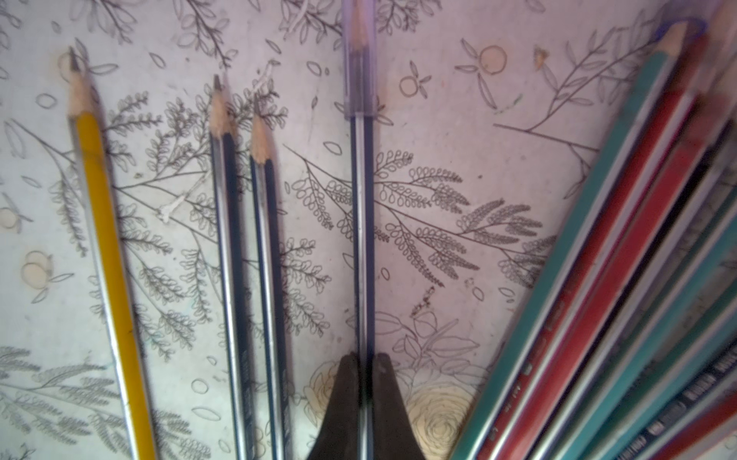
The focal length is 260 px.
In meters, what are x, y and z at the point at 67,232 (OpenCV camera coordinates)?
(-0.105, 0.002, 0.092)

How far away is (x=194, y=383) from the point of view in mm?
100

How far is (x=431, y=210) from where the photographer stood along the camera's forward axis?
90 millimetres

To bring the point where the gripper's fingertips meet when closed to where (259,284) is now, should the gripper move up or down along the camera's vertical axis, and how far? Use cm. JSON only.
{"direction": "up", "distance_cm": 3.1}

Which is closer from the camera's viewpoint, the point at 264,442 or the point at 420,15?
the point at 420,15

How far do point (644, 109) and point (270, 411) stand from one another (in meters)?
0.158

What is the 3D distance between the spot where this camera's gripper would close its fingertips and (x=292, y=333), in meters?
0.030

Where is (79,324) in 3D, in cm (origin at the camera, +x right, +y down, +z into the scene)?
(-10.6, 3.4, 9.7)

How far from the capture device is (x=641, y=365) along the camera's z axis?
0.091 meters

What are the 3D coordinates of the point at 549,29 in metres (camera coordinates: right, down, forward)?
(0.059, -0.058, 0.082)

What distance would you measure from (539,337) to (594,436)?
4.4 centimetres

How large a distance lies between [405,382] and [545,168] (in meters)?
0.088

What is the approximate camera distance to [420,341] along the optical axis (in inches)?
3.83

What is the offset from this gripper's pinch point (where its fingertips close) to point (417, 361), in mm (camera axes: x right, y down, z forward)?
(20, -3, 3)

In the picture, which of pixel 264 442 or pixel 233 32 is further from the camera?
pixel 264 442

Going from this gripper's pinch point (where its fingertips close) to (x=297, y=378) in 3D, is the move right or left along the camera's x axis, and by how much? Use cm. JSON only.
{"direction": "left", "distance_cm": 2.6}

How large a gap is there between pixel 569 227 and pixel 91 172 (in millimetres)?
158

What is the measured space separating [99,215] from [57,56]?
0.049 metres

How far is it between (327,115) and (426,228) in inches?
1.93

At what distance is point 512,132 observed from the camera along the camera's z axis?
8.6cm

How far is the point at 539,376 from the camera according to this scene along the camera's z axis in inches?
3.59

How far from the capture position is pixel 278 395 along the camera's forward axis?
0.097 metres

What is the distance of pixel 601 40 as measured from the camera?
82 millimetres

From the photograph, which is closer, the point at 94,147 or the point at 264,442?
the point at 94,147

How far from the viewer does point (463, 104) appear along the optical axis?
85 mm
